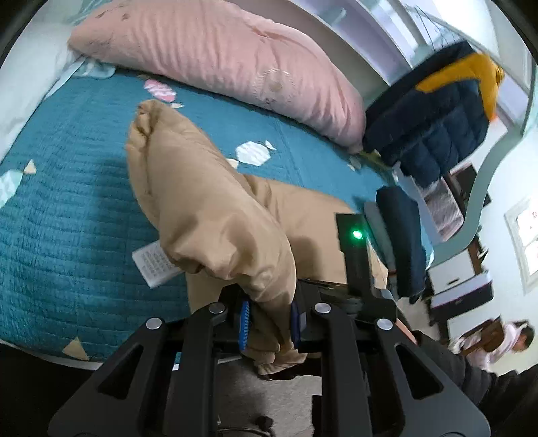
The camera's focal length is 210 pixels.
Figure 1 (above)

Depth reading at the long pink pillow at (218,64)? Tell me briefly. Approximately 36.5 centimeters.
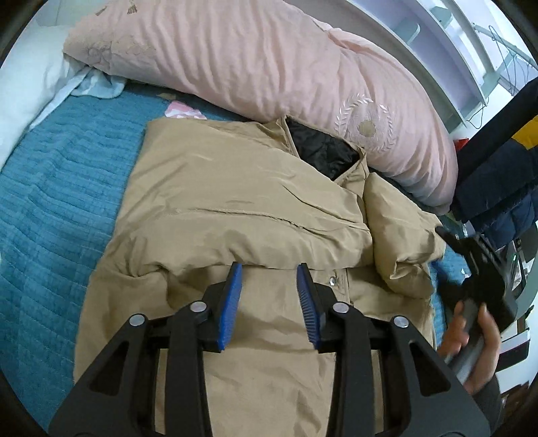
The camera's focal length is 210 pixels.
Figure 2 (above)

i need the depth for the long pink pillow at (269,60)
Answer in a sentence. It's about 22.5 centimeters away.
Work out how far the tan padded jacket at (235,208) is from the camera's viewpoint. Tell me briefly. 17.9 centimeters or so.
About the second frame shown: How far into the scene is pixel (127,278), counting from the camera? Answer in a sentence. That's 13.4 centimeters.
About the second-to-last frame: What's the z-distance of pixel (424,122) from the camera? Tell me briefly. 45.9 centimeters from the camera.
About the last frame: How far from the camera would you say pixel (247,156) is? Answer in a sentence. I'd estimate 21.2 centimeters.
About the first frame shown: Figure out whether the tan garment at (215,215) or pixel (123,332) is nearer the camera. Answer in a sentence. That's the tan garment at (215,215).
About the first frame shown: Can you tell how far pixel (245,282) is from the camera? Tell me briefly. Roughly 7.9 centimeters.
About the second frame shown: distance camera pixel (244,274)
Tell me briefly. Looks like 17.4 centimeters.
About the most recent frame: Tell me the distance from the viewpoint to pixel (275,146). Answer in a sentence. Pixel (275,146) sits about 27.4 centimeters away.
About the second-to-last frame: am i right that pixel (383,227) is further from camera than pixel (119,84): yes
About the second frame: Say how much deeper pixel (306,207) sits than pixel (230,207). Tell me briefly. 2.8 centimeters more distance.
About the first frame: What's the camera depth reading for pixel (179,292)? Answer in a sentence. I'd say 20.9 centimeters.
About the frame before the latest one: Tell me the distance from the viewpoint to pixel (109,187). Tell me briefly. 21.4 centimeters.
